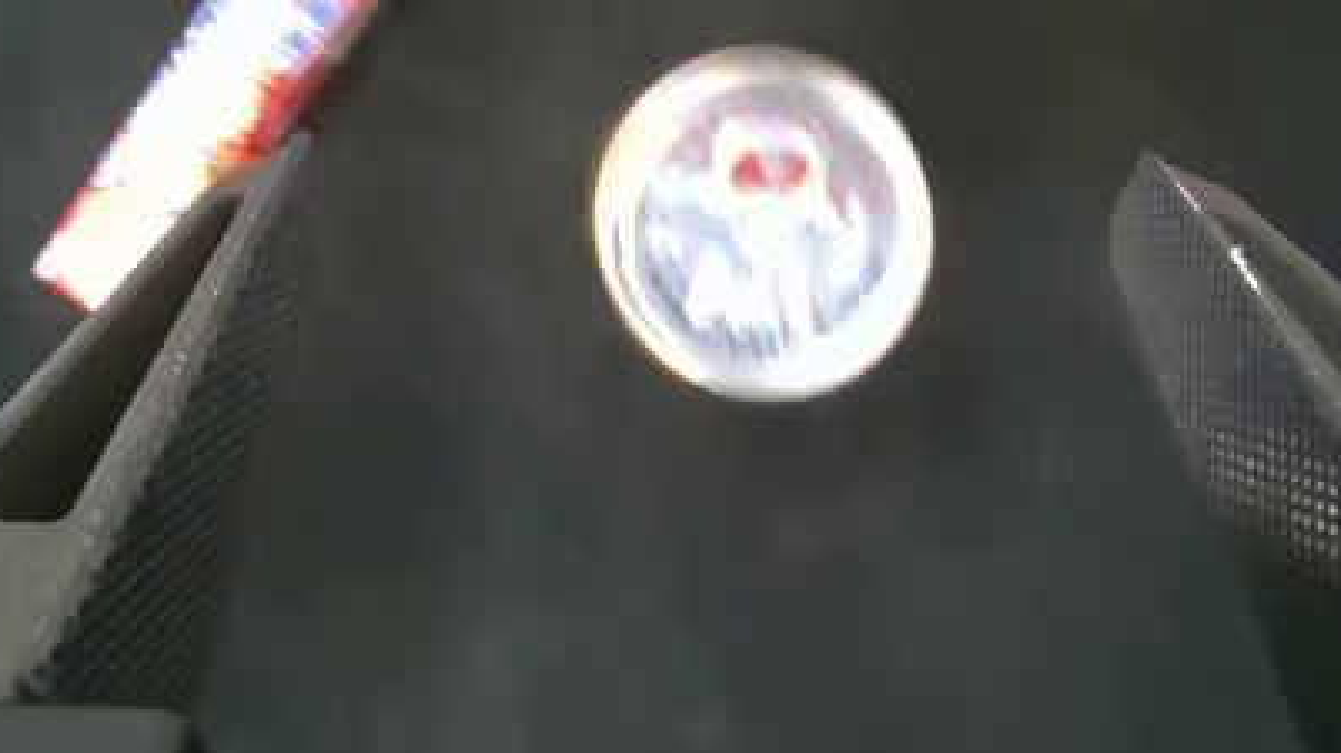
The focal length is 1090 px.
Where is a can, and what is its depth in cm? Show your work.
Position in the image: (760, 189)
Opposite edges: (762, 48), (762, 399)
Size in the image = 399 − 48 = 351 px
True size ≈ 6.3 cm
Distance = focal length × true size ÷ size in the image = 1090 × 6.3 ÷ 351 = 19.6 cm
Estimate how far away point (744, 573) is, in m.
0.281
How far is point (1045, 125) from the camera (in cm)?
27.4
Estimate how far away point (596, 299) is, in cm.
28.0
